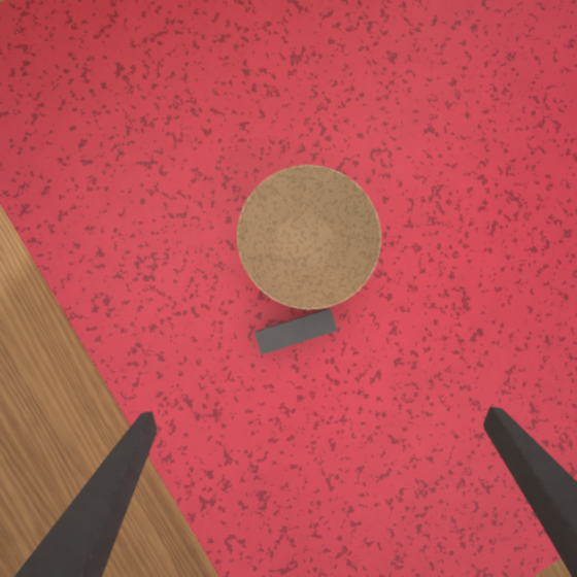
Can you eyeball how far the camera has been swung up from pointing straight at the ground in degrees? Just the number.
4
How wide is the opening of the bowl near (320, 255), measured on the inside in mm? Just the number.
136
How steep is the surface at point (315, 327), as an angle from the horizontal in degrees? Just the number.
0
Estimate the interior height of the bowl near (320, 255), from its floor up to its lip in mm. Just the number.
47
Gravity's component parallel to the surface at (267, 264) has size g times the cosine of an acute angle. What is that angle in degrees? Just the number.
44
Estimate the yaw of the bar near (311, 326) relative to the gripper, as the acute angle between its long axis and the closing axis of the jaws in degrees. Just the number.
16
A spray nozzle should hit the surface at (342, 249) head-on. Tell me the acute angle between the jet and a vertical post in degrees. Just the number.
43
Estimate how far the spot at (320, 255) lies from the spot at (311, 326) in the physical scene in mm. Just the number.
79
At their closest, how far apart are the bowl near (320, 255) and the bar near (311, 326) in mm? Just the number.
17
